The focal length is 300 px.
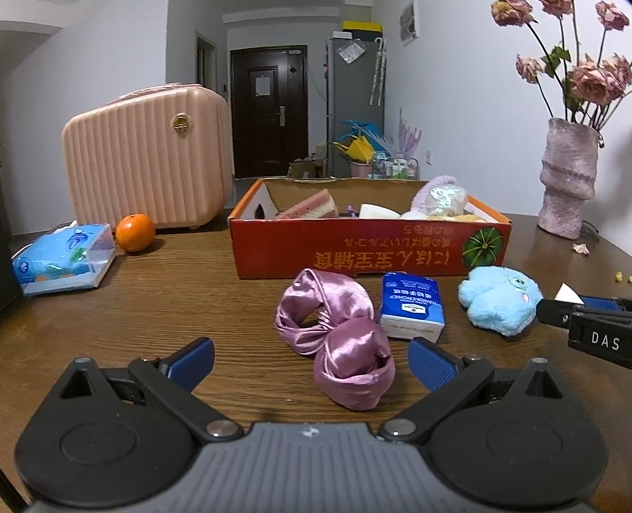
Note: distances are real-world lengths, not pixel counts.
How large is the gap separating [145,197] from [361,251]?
0.360 m

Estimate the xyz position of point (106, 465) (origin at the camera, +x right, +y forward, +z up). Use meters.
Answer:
(-0.040, 0.037, -0.039)

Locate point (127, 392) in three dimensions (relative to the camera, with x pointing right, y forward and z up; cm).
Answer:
(-6.2, 7.9, -4.5)

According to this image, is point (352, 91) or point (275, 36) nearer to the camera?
point (352, 91)

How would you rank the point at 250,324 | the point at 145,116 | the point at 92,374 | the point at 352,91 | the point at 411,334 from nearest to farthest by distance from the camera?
the point at 92,374, the point at 411,334, the point at 250,324, the point at 145,116, the point at 352,91

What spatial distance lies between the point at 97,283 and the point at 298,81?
464.7 cm

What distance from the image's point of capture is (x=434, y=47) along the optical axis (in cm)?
142.4

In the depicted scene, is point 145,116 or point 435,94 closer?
point 145,116

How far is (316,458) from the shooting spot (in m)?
0.049

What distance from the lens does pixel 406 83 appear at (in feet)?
6.633

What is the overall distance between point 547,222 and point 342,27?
3026 millimetres

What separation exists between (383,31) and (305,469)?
335.4 centimetres

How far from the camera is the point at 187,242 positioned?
1.443ft

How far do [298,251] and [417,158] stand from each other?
192.8 cm

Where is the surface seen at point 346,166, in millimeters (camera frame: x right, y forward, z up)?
(300, 2937, 901)

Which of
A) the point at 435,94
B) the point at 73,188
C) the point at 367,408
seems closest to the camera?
the point at 367,408

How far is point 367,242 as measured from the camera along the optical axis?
316mm

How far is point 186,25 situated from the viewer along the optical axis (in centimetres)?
226.0

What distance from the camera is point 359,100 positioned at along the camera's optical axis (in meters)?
2.700

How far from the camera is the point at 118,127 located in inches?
15.03

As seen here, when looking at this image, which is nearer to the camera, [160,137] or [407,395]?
[407,395]

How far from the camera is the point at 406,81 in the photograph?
2022mm

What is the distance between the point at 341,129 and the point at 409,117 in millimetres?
877
